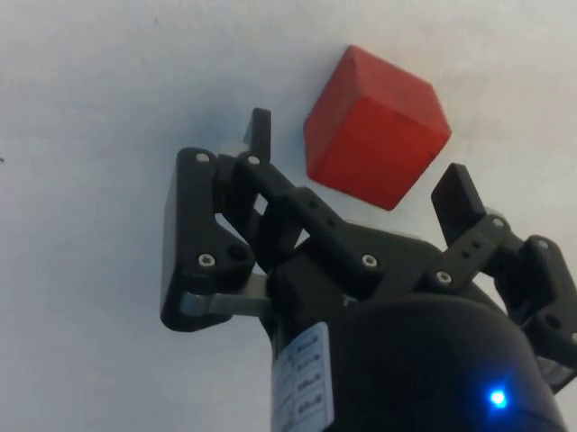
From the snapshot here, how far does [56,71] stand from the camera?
10.75 inches

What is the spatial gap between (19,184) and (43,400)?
23.5 cm

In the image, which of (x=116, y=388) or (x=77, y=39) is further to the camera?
(x=116, y=388)

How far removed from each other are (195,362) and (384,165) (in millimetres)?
259

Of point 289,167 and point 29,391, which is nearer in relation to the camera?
point 289,167

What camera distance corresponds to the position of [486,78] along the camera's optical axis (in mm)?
279

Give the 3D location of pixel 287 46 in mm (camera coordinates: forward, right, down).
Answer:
(266, -2, -87)

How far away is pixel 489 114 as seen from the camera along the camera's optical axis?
0.293 metres

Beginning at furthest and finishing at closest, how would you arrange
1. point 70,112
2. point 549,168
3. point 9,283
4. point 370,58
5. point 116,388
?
point 116,388
point 9,283
point 549,168
point 70,112
point 370,58

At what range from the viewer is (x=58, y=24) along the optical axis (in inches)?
10.14

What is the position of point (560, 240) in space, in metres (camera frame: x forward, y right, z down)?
(0.354, 0.173, 0.010)

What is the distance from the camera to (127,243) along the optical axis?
1.150 ft

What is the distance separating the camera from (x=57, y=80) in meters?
0.276

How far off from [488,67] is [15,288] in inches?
12.83

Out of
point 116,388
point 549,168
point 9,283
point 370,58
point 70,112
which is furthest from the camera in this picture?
point 116,388

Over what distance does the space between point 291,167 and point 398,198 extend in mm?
74

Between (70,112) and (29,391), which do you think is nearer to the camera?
(70,112)

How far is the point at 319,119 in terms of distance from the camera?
0.270 m

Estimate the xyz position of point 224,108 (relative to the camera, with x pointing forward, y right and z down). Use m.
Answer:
(0.288, -0.034, -0.062)

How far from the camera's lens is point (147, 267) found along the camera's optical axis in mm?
365

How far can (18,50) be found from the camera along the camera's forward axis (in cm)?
26.6

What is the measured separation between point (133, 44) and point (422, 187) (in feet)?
0.577

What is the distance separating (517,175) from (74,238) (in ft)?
0.890
